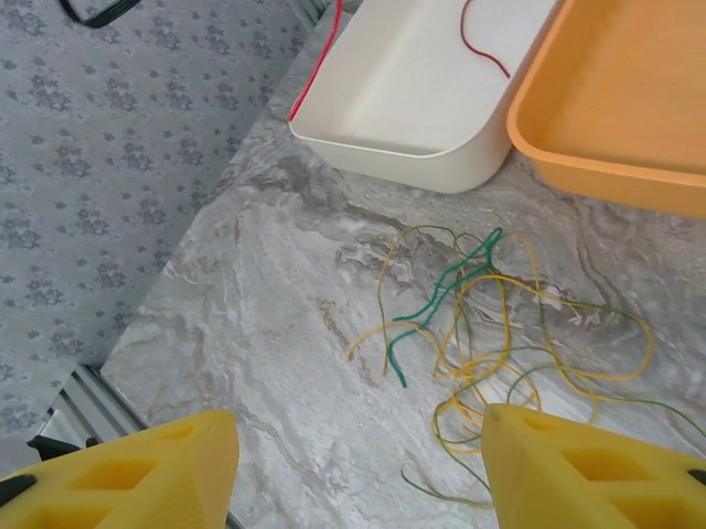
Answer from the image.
**How far should the end effector advance along its axis to be level with the orange tray @ (607, 115) in metres? Round it.**
roughly 0.33 m

**Whether the orange tray @ (607, 115) is to the gripper's right. Answer yes or no.**
yes

